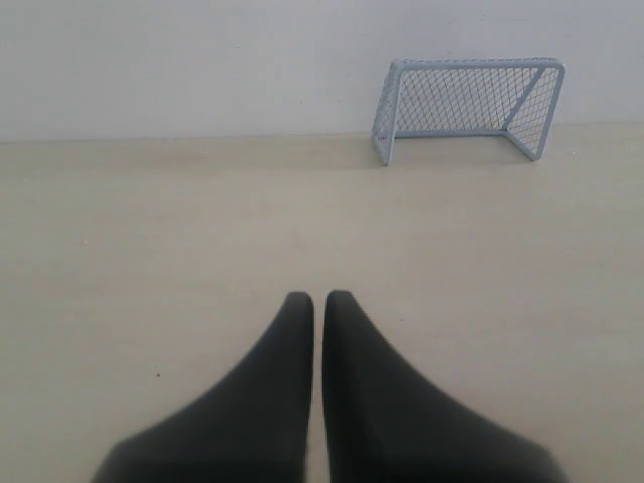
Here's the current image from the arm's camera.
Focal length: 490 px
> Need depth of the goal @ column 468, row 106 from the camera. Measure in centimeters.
~67.6 centimeters
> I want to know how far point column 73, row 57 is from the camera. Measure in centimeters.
~59.5 centimeters
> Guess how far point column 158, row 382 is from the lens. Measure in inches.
~13.0 inches
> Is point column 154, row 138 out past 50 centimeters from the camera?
Yes
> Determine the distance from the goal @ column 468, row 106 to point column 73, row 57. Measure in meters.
~0.502 meters
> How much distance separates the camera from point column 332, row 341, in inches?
~3.8 inches
